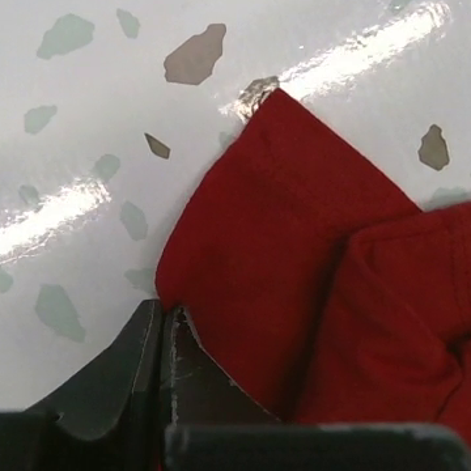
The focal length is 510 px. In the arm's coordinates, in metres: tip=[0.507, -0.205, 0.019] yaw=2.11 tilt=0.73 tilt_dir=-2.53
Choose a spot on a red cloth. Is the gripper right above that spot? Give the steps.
Red cloth: pixel (351, 305)
Where the gripper would land: (165, 310)
Error right in the picture ≈ 0.053 m
Error up in the picture ≈ 0.003 m
Picture right, in the arm's axes = (cos(yaw), sin(yaw)) = (cos(2.11), sin(2.11)) = (-0.513, 0.858)
Picture up, in the arm's axes = (-sin(yaw), cos(yaw)) = (-0.858, -0.513)
Move = error right × picture right + error up × picture up = 0.053 × (-0.513, 0.858) + 0.003 × (-0.858, -0.513) = (-0.030, 0.044) m
Target = tip + move = (0.507, -0.205) + (-0.030, 0.044) = (0.477, -0.161) m
Length of the move = √((-0.030)² + 0.044²) = 0.053 m
Lined up (within 0.02 m)? 0.053 ≥ 0.02, so no
